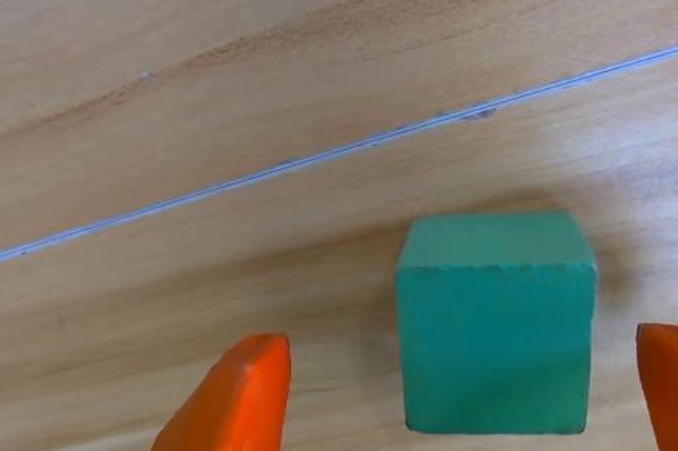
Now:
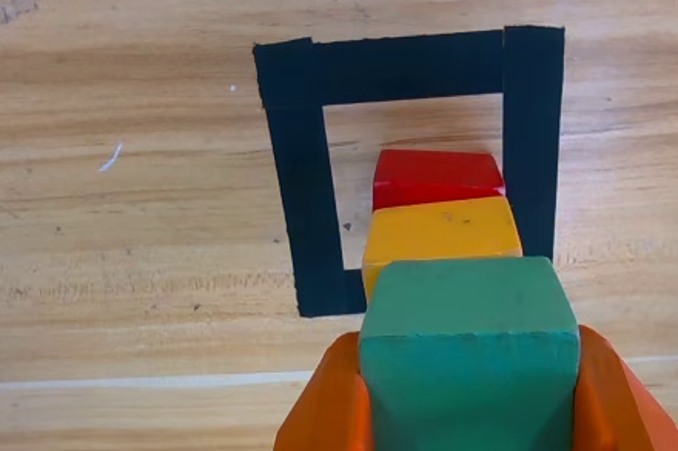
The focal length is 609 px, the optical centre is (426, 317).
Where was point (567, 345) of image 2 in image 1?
moved
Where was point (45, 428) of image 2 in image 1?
out of view
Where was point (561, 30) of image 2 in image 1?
out of view
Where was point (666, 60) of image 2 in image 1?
out of view
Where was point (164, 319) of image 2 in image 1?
out of view
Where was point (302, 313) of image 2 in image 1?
out of view
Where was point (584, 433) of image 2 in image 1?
on the gripper
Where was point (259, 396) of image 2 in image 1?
out of view
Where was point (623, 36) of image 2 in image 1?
out of view
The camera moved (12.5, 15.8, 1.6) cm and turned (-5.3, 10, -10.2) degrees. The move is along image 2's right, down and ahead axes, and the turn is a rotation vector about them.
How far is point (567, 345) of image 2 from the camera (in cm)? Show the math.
Match in image 1: it moved, so can't triangulate
Depth by eye ≈ 11.0 cm
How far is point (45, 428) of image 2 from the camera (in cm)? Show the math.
Match in image 1: out of view, so can't triangulate
Depth by eye ≈ 27.9 cm
